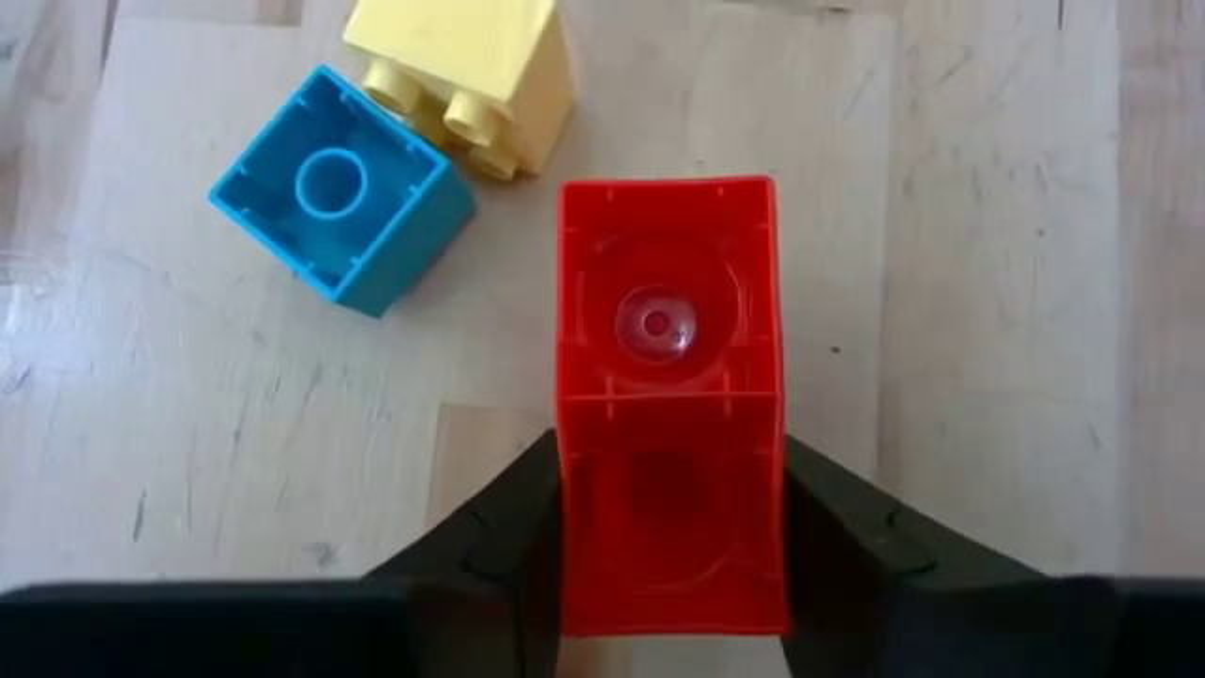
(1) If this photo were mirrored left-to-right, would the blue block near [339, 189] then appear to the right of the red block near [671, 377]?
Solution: Yes
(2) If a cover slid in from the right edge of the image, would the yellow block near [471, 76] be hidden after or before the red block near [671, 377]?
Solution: After
